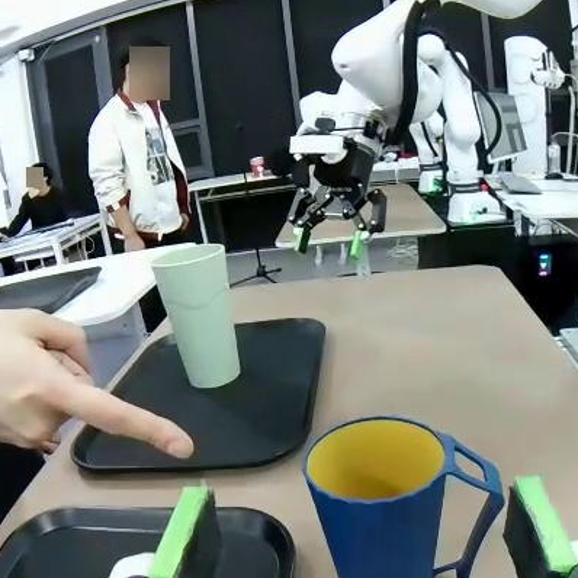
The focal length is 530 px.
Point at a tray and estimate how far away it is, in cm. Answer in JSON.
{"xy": [70, 548], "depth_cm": 36.7}
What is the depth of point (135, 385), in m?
0.629
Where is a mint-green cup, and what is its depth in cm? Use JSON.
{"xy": [190, 275], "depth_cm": 54.6}
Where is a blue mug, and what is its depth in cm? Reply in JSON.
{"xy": [378, 472], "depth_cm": 31.9}
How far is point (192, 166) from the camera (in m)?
4.465
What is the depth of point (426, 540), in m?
0.269
